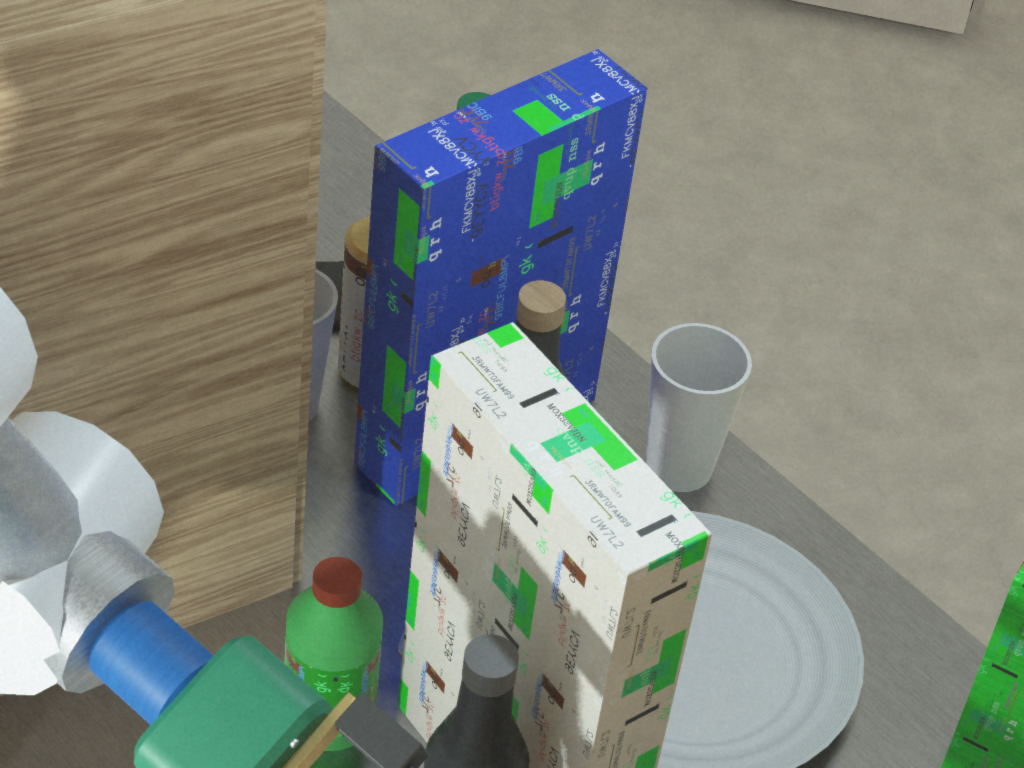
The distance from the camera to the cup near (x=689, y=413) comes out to five feet.
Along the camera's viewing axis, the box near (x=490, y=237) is five feet out.
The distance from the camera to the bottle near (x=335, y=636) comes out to five feet.
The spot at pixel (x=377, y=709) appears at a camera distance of four feet.
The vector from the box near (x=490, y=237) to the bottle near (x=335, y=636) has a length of one foot.
